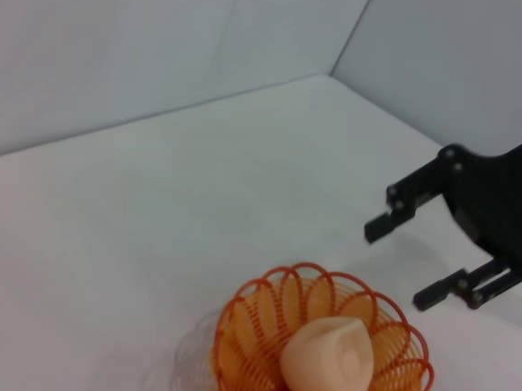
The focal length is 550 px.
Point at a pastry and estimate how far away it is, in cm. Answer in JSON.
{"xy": [330, 362], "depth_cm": 34.4}
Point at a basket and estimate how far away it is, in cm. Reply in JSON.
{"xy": [249, 324], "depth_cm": 37.8}
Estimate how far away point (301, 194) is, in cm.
60.5
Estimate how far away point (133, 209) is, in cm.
47.9
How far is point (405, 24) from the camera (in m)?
0.867
